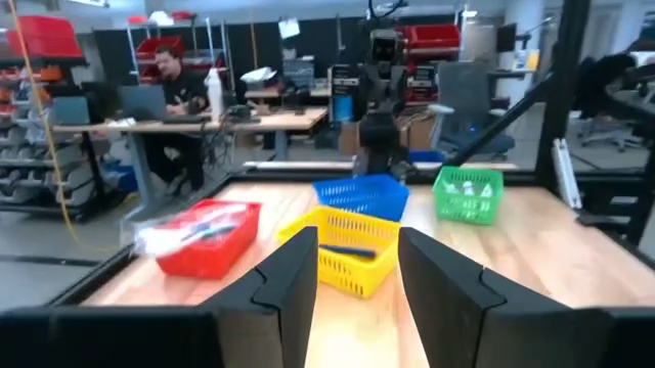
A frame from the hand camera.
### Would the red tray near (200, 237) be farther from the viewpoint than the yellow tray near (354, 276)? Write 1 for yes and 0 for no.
1

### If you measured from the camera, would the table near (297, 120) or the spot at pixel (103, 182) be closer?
table near (297, 120)

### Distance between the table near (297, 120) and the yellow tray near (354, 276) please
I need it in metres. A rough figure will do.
1.8

